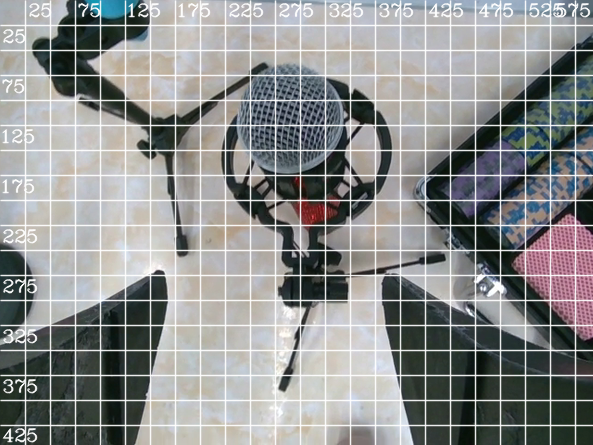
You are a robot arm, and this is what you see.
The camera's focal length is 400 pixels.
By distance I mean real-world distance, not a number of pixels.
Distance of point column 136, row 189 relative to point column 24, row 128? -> 165 millimeters
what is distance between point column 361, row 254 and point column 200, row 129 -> 214 millimeters
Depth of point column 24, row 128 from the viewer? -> 458 millimeters
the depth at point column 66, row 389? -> 77 millimeters
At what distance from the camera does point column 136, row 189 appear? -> 432 millimeters
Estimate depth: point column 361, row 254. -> 394 millimeters
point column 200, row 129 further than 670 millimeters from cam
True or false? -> false
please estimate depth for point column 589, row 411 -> 51 millimeters
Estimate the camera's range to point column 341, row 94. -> 241 millimeters
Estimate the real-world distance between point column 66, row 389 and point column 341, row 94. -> 210 millimeters
